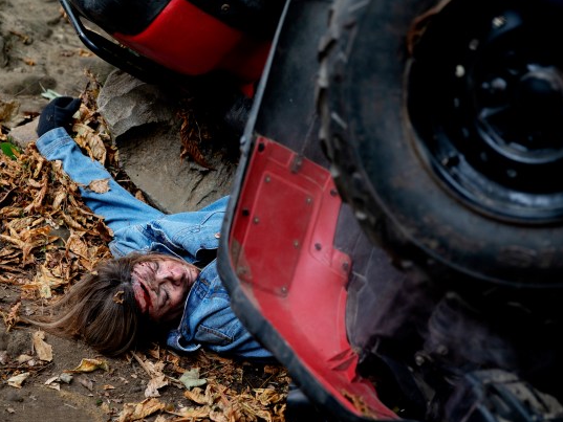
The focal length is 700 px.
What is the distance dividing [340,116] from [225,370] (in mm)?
2165

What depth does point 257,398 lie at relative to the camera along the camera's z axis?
3.33m

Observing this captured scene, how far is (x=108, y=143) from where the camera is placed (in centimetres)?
463

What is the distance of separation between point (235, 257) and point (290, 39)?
28.2 inches

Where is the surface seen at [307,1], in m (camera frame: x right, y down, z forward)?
(0.08, -0.66, 2.19)

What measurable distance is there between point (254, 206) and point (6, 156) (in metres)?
2.85

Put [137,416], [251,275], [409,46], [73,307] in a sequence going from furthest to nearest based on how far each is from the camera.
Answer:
[73,307] → [137,416] → [251,275] → [409,46]

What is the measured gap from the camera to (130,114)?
4.38 m

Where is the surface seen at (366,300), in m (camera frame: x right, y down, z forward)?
(0.28, 0.29, 2.29)

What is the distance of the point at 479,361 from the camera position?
6.54 ft

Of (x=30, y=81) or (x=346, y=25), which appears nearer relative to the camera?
(x=346, y=25)

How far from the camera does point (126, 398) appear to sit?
3154 millimetres

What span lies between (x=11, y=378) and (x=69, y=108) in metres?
2.08

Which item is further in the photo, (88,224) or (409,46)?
(88,224)

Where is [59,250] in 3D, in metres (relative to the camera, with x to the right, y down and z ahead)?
(-1.29, 0.23, 4.05)

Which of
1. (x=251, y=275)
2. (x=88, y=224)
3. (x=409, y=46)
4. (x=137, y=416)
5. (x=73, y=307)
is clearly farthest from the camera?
(x=88, y=224)

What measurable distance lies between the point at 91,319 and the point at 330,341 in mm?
1821

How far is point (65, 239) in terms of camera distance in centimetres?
418

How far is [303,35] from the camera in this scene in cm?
220

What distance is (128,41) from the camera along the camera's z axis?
11.4ft

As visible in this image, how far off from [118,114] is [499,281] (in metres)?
3.20

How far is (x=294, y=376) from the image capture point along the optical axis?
2006mm

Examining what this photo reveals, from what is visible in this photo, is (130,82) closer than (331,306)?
No
